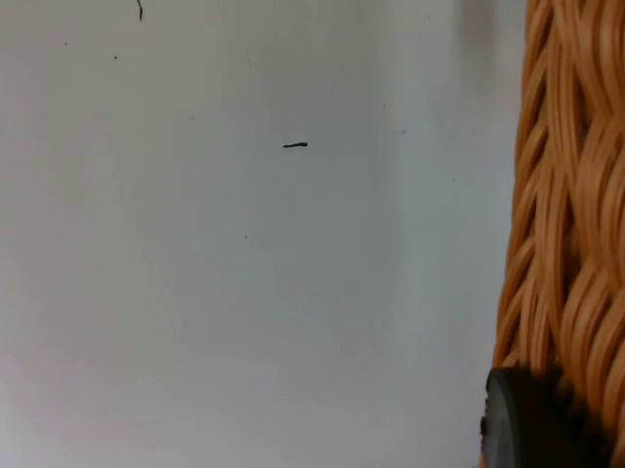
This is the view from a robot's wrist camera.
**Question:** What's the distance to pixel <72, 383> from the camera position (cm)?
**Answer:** 29.9 centimeters

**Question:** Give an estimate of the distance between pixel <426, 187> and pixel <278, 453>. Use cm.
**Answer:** 18.0 centimeters

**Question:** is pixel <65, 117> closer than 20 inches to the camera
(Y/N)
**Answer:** Y

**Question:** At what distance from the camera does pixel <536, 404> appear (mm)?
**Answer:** 104 millimeters

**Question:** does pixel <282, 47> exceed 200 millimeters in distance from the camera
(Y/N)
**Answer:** Y

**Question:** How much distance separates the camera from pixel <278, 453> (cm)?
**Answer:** 35.1 centimeters

